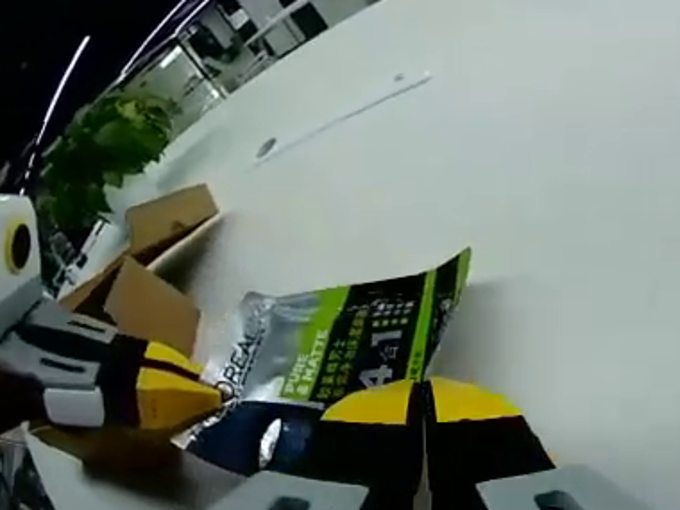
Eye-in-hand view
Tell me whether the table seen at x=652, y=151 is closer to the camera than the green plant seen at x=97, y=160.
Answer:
Yes
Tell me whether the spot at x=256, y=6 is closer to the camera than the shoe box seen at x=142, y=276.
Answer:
No
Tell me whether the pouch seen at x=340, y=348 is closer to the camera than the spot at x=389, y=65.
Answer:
Yes
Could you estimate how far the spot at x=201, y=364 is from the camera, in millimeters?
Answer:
About 297 mm
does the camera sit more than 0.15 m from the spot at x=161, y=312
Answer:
Yes
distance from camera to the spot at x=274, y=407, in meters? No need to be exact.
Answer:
About 0.17 m
